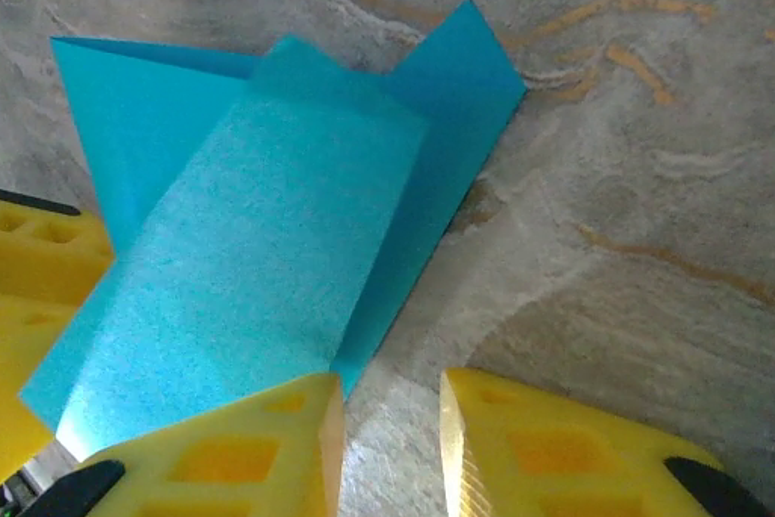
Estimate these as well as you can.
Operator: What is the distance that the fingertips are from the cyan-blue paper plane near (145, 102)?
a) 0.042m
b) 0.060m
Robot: b
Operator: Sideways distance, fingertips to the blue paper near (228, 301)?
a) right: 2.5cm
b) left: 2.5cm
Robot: b
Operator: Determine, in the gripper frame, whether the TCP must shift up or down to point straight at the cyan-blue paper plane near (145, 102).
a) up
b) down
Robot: a
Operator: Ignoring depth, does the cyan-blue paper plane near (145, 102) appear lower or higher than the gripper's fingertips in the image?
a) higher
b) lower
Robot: a
